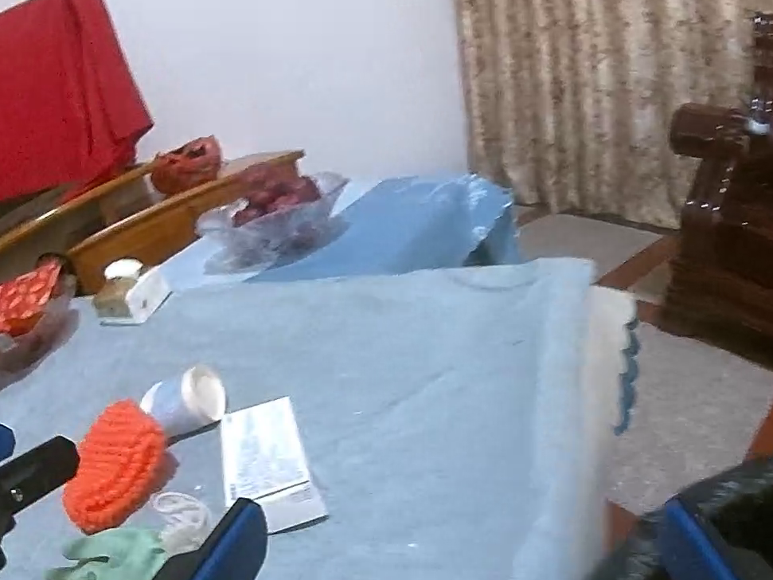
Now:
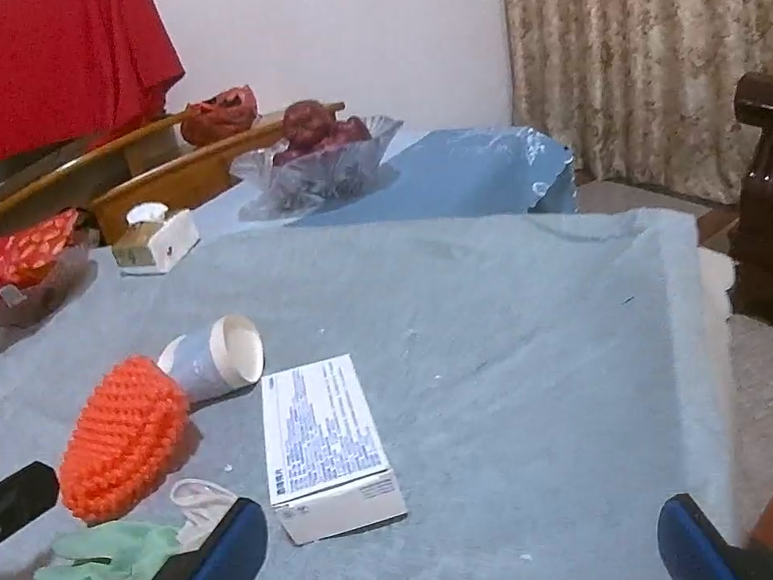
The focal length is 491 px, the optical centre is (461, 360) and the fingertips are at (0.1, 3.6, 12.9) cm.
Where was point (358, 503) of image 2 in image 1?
[287, 506]
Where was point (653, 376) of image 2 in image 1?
[525, 405]
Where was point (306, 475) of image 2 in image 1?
[251, 486]
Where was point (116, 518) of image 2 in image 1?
[111, 527]
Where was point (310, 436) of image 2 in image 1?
[255, 458]
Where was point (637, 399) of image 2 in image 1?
[511, 424]
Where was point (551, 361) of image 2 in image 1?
[450, 395]
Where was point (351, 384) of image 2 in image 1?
[288, 419]
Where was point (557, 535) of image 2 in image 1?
[436, 530]
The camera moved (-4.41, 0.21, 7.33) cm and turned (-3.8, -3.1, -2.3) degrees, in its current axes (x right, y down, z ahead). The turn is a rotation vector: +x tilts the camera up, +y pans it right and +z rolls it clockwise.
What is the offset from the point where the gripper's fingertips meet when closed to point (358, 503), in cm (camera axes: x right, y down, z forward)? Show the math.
Match in image 1: (287, 506)
Lens distortion: too large to triangulate
Estimated depth ≈ 20.2 cm
Right of the camera ≈ -4.5 cm
Down from the camera ≈ 6.2 cm
Offset = (right, down, depth) - fingertips = (-4.5, 6.2, 20.2) - (0.1, 3.6, 12.9) = (-4.6, 2.6, 7.3) cm
If I closed now, would that point be between the fingertips? no
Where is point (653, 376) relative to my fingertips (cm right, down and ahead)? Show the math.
Match in image 1: (525, 405)
Lens distortion: too large to triangulate
Estimated depth ≈ 24.5 cm
Right of the camera ≈ 10.2 cm
Down from the camera ≈ 0.9 cm
Offset = (right, down, depth) - fingertips = (10.2, 0.9, 24.5) - (0.1, 3.6, 12.9) = (10.1, -2.7, 11.6) cm
If I closed now, would that point be between the fingertips? no
